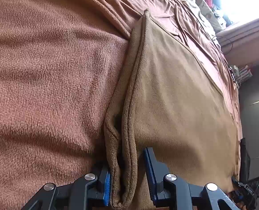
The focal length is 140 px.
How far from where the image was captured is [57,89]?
0.096 meters

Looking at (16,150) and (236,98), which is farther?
(236,98)

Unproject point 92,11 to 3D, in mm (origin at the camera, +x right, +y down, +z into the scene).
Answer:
(-49, -126, 147)

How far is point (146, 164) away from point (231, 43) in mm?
1845

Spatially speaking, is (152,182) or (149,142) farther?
(149,142)

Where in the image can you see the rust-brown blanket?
(34,77)

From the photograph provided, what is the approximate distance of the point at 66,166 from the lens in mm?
82

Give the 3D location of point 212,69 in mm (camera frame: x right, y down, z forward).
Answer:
(347, -154, 494)

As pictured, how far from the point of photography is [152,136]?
128 millimetres

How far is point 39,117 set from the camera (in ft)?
0.264

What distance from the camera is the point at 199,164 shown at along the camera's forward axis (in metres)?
0.177

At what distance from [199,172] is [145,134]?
0.132 m

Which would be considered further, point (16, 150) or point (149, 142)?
point (149, 142)

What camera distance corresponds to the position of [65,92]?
100 millimetres

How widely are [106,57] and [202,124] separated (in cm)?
19.4

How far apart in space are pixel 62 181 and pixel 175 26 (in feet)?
1.578

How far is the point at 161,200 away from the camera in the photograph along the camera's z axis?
0.211ft

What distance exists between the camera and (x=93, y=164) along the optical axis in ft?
0.317
